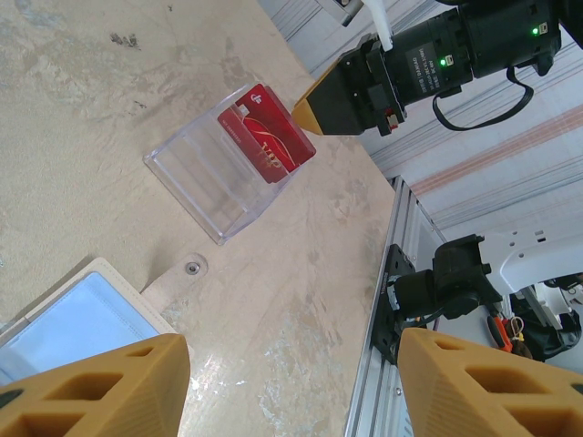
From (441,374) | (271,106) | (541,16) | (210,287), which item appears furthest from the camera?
(271,106)

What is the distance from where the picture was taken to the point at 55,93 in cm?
27.9

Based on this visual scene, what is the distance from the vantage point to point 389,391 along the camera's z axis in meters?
0.452

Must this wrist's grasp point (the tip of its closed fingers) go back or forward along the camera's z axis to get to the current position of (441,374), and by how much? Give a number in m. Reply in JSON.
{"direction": "back", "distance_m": 0.024}

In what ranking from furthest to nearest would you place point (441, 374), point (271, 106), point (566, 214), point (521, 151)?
point (566, 214) > point (521, 151) > point (271, 106) > point (441, 374)

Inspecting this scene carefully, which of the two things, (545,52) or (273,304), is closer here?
(545,52)

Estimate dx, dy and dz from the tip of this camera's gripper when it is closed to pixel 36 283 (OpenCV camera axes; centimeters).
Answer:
(-16.0, 0.9, 13.0)

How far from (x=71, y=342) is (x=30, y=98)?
0.182m

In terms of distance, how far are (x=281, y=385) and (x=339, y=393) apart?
87mm

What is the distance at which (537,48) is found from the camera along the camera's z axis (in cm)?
24.6

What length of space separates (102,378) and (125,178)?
0.252 m

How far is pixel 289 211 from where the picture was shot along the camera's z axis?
440 millimetres

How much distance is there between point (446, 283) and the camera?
44.9 centimetres

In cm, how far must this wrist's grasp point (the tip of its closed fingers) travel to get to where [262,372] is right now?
25.5

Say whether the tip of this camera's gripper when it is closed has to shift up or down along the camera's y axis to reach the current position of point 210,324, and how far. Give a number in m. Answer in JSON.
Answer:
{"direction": "down", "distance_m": 0.058}

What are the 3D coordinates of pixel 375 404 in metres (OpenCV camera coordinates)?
(0.105, 0.226, 0.422)

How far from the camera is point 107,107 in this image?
0.308m

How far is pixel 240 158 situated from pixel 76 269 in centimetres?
21.6

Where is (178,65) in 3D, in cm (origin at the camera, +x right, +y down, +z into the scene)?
(-12.2, -16.8, 39.3)

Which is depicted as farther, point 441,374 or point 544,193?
point 544,193

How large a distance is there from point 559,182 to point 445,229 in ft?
0.748

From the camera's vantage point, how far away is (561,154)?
628mm

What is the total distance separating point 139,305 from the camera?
26.1 centimetres

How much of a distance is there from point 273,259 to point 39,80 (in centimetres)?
26.1

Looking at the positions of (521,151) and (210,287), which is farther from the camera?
(521,151)

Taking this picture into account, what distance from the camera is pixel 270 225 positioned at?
405 millimetres

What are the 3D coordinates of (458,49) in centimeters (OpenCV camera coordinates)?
(12.4, -12.1, 25.5)
